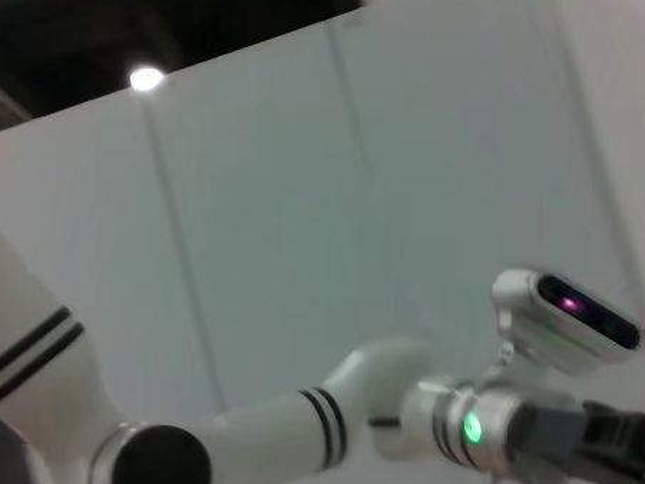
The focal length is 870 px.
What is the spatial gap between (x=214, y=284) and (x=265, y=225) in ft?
0.459

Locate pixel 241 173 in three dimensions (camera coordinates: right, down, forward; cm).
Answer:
(-14.7, -12.4, 158.1)

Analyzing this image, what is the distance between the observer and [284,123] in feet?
5.217

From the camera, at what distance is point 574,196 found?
147.3 centimetres

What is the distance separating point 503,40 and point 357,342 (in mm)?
595

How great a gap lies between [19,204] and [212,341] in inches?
17.94

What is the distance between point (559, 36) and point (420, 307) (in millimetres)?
529

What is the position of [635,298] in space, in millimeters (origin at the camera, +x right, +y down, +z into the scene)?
(511, 93, 1416)

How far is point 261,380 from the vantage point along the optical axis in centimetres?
150.4

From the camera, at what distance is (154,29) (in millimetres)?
4779

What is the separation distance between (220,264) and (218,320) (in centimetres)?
10.1

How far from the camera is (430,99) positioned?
1555 mm

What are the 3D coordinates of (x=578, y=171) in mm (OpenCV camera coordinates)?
(435, -121, 1481)

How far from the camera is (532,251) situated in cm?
147.0

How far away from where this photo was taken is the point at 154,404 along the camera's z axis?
1.522 metres

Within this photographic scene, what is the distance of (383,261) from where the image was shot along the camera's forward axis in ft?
4.963

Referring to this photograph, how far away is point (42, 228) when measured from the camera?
161.4 centimetres

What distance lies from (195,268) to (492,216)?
533mm
